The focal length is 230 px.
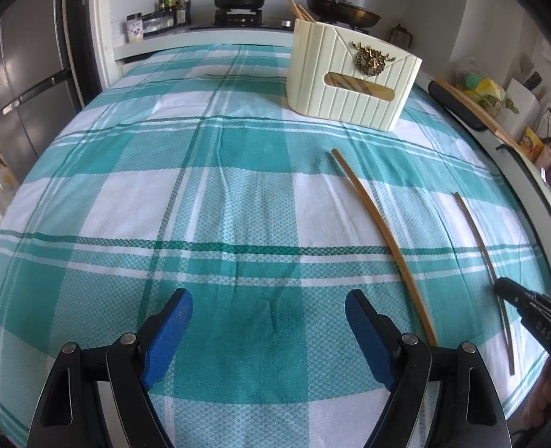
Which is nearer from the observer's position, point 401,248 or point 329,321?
point 329,321

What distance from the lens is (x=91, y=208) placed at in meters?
0.15

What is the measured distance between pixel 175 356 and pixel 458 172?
1.334 ft

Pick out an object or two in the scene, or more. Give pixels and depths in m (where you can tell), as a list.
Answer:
- teal checked tablecloth (232, 192): 0.177 m
- fridge (22, 78)
- cream ribbed holder (350, 93): 0.240 m

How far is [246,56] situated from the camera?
1.454 feet

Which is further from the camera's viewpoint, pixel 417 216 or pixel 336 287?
pixel 417 216

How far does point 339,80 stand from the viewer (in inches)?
8.97

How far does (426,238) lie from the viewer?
0.18 meters

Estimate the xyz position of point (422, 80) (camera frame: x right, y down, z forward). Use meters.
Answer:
(0.494, -0.481, 0.536)

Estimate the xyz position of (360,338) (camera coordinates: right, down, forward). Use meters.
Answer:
(0.038, 0.051, 0.088)

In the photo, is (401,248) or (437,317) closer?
(437,317)

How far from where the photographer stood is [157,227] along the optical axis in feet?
0.49

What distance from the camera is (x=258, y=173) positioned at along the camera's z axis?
7.63 inches

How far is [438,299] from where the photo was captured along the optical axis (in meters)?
0.14

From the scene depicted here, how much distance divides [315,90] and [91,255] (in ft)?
0.93

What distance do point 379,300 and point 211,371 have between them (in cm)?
11.3

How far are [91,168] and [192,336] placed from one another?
0.21 metres

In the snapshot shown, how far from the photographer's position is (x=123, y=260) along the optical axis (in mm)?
130
